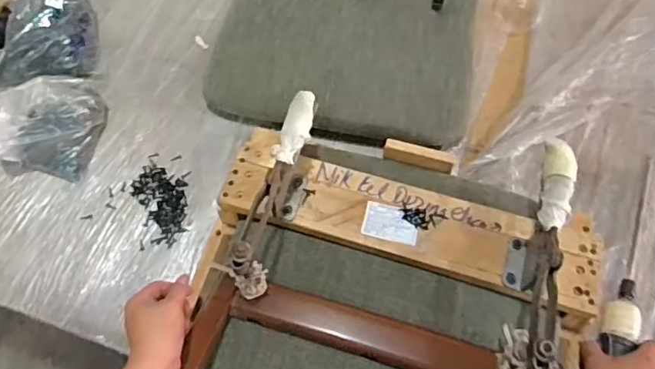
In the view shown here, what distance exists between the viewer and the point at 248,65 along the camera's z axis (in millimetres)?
875

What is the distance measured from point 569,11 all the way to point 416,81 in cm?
36.9

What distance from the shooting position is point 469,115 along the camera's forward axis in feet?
2.928

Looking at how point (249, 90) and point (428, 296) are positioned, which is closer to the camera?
point (428, 296)

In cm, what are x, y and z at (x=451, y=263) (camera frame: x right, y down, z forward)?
(15.7, 9.9, 70.0)

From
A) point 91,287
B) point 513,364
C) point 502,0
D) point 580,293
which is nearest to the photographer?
point 513,364

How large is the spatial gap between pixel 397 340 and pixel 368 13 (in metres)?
0.560

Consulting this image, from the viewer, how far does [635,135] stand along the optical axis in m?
0.883

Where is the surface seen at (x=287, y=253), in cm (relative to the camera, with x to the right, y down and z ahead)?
(-5.5, 9.3, 72.2)

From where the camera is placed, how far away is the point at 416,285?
0.701 meters

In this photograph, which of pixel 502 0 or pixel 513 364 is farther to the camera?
pixel 502 0

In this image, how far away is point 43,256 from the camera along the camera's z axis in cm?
80.2

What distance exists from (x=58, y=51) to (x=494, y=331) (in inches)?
32.68

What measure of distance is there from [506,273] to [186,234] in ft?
1.502

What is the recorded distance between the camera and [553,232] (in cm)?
62.4

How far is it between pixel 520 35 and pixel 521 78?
0.100m

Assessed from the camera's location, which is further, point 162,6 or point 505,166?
point 162,6

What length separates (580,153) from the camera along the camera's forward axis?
0.884 metres

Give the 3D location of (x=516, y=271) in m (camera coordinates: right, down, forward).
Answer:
(0.233, 0.107, 0.690)

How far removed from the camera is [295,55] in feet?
2.899

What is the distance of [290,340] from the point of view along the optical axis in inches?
26.67

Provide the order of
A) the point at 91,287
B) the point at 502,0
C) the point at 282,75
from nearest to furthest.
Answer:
1. the point at 91,287
2. the point at 282,75
3. the point at 502,0

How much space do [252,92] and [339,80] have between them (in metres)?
0.144
